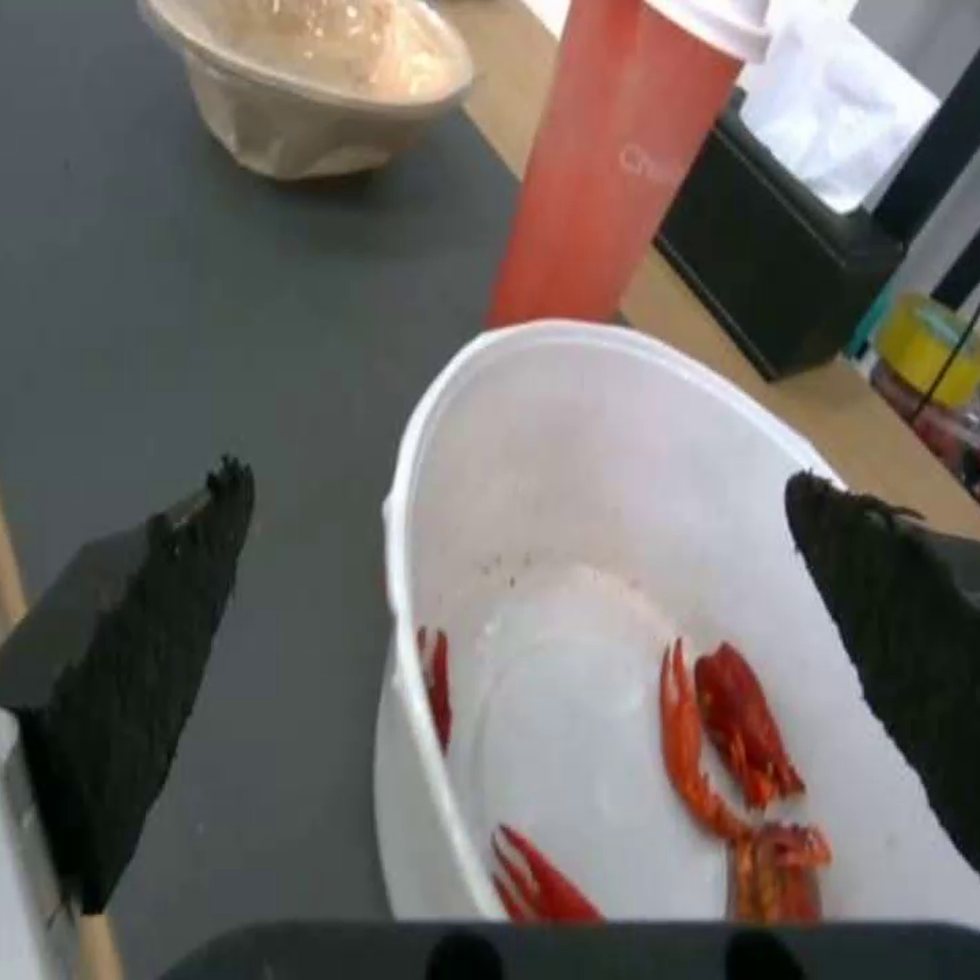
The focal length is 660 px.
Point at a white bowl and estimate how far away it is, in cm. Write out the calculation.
Position in the image: (289, 117)
Edges: (193, 89), (466, 89)
Apparent size = 466 - 193 = 273 px
Actual size: about 16.5 cm
Distance = focal length * actual size / apparent size = 660 * 16.5 / 273 = 39.9 cm
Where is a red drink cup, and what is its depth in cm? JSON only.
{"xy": [647, 72], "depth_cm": 26.5}
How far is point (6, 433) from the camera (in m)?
0.255
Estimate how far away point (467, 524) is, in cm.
27.4
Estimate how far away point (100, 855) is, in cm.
7.5
